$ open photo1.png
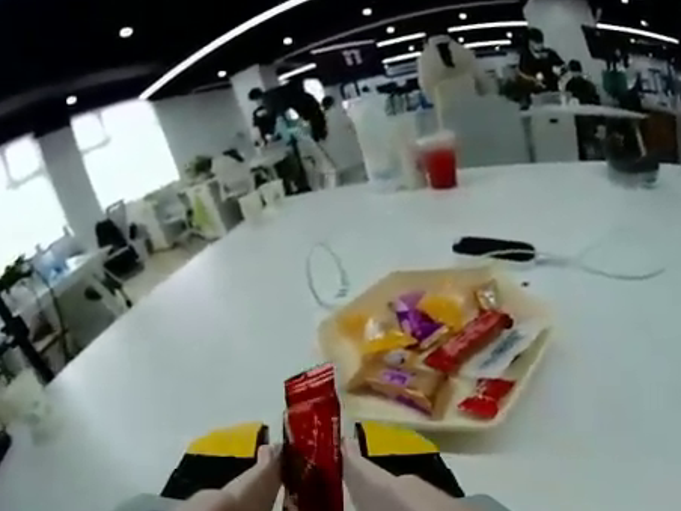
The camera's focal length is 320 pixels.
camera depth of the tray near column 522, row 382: 7.5 inches
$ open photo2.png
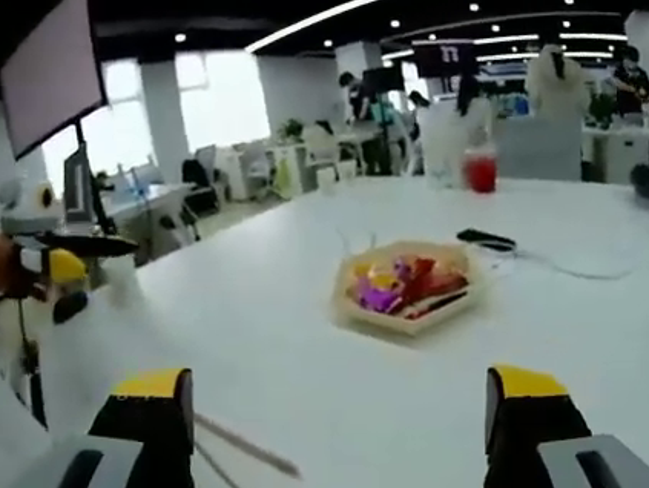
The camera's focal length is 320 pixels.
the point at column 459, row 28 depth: 192.5 inches
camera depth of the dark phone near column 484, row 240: 20.2 inches
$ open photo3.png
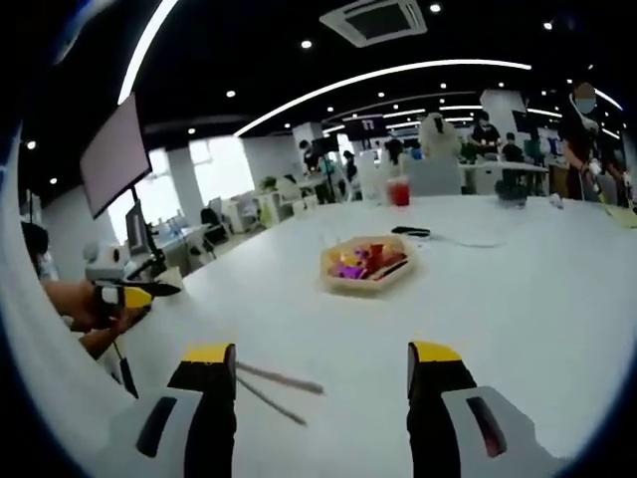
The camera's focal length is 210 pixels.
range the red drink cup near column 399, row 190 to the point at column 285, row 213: 135.4 inches
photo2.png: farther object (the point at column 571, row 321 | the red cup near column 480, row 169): the red cup near column 480, row 169
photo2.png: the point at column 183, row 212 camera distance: 92.7 inches
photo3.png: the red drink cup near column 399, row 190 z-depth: 32.4 inches
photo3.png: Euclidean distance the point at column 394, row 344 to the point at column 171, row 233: 99.9 inches
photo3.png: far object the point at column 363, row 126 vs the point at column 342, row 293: the point at column 363, row 126
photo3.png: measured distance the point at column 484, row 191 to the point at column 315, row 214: 91.5 inches
